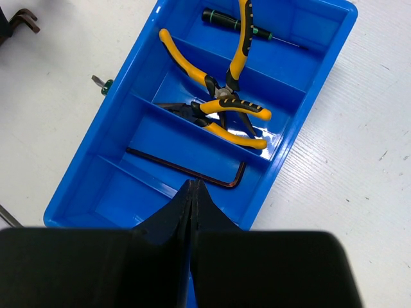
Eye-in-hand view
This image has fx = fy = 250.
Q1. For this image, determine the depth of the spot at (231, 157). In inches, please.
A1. 12.7

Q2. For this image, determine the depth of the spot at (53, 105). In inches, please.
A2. 15.0

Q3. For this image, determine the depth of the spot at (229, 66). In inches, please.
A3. 10.8

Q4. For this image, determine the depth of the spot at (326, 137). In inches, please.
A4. 12.3

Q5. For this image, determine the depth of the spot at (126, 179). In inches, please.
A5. 13.5

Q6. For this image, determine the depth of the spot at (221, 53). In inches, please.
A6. 13.5

